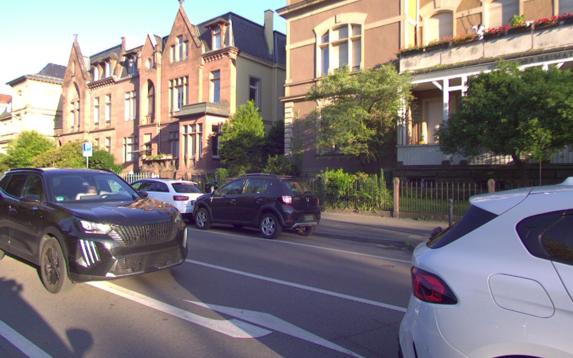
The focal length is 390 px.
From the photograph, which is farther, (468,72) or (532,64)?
(468,72)

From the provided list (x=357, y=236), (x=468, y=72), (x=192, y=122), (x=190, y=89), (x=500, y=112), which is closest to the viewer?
(x=357, y=236)

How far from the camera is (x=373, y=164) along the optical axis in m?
18.0

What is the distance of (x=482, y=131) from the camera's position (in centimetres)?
1311

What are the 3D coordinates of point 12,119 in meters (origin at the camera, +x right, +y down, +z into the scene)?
(-37.51, -7.86, 51.09)

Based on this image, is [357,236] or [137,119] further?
[137,119]

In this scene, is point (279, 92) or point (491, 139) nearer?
point (491, 139)

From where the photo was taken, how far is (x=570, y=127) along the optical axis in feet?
35.9

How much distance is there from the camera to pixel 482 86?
1300 centimetres

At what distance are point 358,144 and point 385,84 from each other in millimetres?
3880

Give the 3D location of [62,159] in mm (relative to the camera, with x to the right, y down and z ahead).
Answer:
(-19516, -1616, 32926)

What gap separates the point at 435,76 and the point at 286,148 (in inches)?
341

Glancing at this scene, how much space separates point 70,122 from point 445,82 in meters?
39.0

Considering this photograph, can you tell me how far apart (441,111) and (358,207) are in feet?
24.6

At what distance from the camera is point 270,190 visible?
32.5 feet

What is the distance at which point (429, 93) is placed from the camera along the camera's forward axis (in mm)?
19229

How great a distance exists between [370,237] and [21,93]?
181 feet

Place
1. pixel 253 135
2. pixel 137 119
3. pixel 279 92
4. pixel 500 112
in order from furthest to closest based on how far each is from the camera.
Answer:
pixel 137 119, pixel 279 92, pixel 253 135, pixel 500 112

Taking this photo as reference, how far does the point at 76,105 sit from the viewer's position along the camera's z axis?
1597 inches

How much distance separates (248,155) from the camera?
23.7 metres

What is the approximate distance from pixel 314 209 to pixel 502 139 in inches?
252

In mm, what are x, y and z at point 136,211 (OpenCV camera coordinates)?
(-1905, 401, 4889)

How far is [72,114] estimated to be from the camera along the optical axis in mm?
41538
